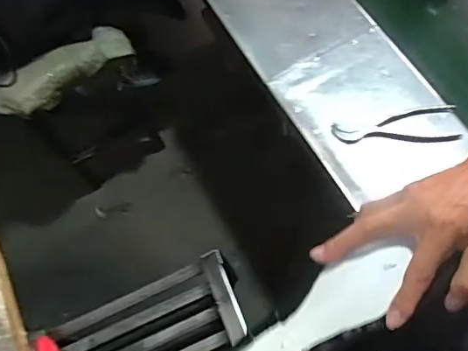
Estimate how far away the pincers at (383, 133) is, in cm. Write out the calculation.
Opposite edges: (330, 127), (454, 111)
True size ≈ 19.5 cm
Apparent size = √((454 - 330)² + (127 - 111)²) = 125 px
Focal length ≈ 490 px
Distance = focal length · true size / apparent size = 490 · 19.5 / 125 = 76.4 cm
